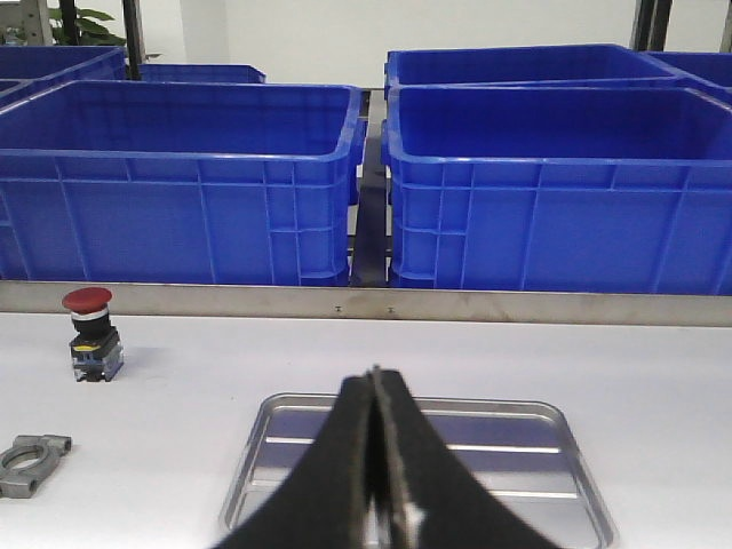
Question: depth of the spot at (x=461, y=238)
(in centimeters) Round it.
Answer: Around 58 cm

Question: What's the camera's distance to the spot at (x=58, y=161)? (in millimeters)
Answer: Around 549 mm

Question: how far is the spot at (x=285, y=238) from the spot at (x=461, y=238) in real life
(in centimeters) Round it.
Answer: Around 18 cm

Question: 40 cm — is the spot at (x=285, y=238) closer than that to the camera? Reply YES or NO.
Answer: NO

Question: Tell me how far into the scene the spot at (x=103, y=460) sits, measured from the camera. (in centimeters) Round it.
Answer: Around 40 cm

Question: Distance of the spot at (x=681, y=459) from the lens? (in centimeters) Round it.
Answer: Around 40 cm

